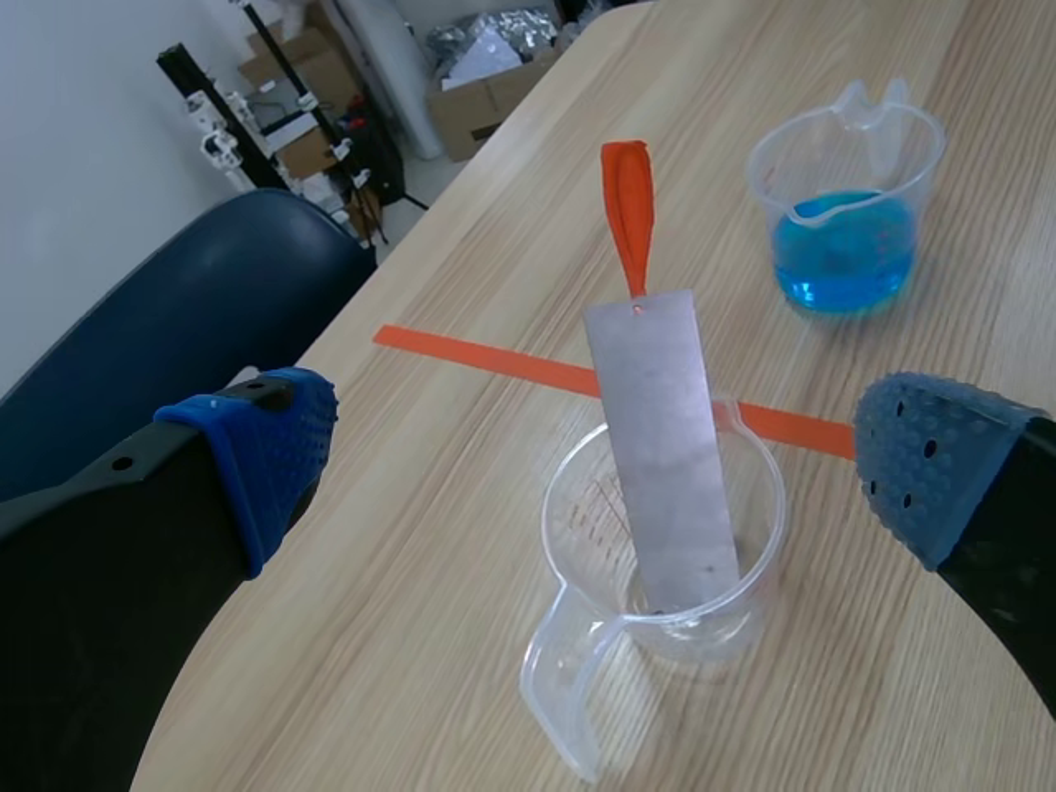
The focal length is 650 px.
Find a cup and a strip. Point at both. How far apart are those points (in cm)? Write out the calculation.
Cup: pixel (842, 177), depth ≈ 38.7 cm
Strip: pixel (797, 429), depth ≈ 34.1 cm
Difference in the image plane ≈ 15.7 cm
Depth difference = 38.7 - 34.1 = 4.6 cm
Total distance = sqrt(difference in the image plane^2 + depth difference^2) = sqrt(15.7^2 + 4.6^2) = 16.4 cm
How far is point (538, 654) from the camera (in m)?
0.232
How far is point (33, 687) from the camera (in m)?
0.060
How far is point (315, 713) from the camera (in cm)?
33.9
